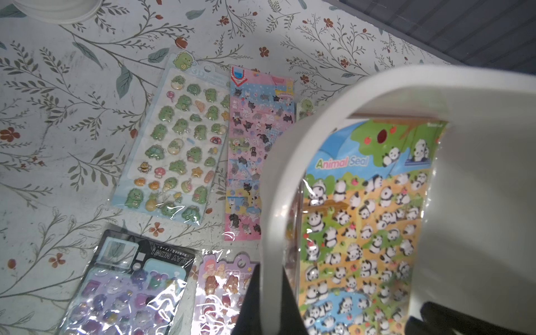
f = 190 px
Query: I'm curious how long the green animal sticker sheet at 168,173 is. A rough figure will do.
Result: approximately 19 cm
